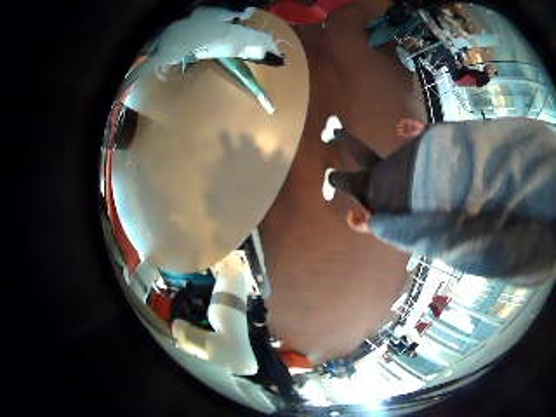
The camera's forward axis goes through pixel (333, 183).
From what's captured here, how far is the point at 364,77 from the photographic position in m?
1.275

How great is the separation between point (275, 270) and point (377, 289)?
1.774 meters

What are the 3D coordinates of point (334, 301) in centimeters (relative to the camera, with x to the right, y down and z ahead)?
(0.7, 156.8, 135.0)

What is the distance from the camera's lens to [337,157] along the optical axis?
3.958 feet

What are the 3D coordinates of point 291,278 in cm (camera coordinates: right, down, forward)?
(-42.8, 95.1, 107.9)

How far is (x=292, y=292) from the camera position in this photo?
42.97 inches

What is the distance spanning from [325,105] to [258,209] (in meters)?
1.156

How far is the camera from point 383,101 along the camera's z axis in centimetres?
143.2

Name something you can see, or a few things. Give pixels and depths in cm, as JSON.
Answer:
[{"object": "smooth floor", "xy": [330, 261], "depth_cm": 127.4}]

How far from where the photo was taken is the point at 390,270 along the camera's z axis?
1.817 metres

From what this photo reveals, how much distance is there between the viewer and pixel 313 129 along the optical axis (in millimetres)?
1075

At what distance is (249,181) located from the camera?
9.60 inches

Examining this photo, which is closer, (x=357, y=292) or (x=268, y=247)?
(x=268, y=247)

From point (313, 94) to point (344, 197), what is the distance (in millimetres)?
1021

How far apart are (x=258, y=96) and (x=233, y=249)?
1.136 ft

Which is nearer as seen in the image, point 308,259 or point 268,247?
point 268,247

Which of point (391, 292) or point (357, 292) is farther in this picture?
point (391, 292)

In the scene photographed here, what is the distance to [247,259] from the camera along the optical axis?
31.3cm
